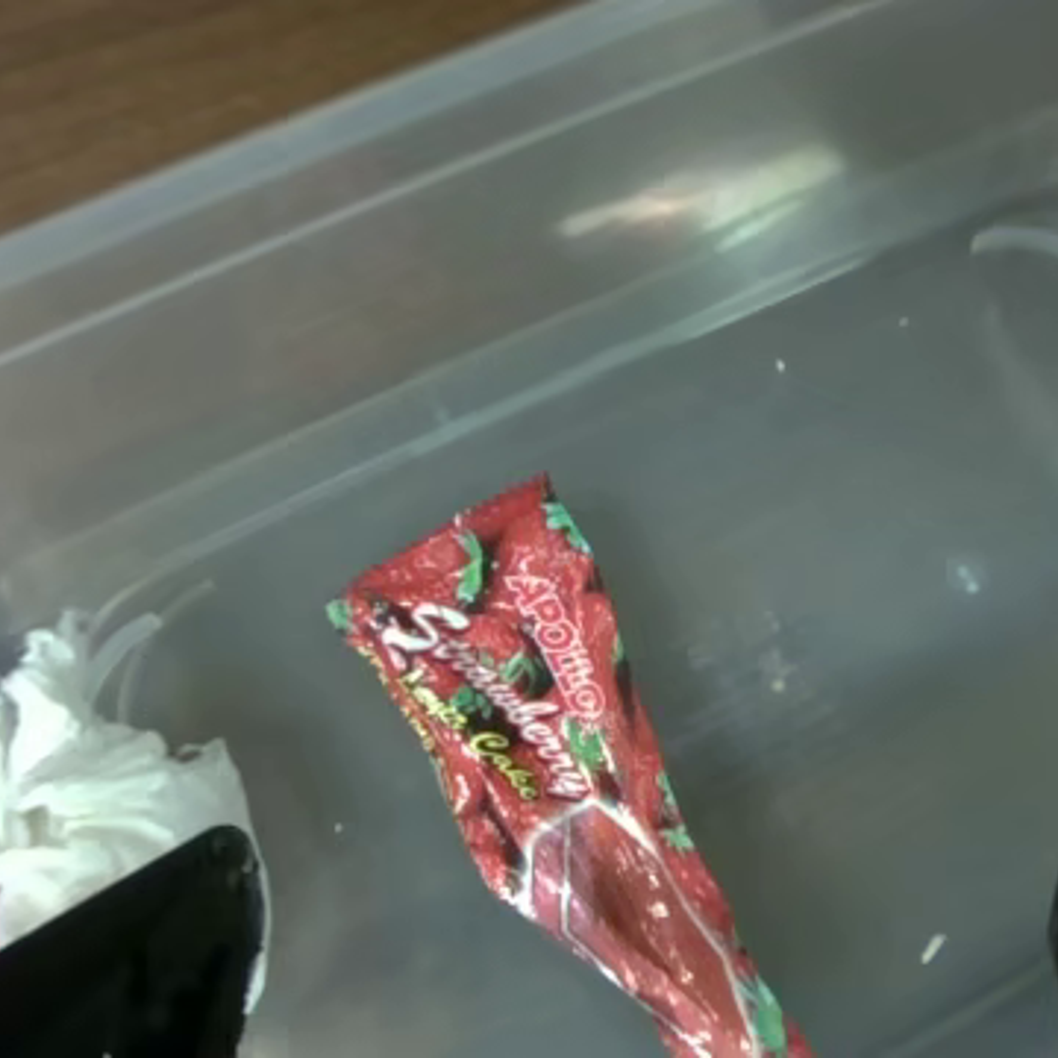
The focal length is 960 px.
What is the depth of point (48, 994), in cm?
6.3
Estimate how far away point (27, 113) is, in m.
0.258
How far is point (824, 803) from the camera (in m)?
0.212
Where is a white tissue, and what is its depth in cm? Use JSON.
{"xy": [77, 794], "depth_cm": 17.8}
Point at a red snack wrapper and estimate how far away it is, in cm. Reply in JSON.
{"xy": [562, 780], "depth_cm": 19.8}
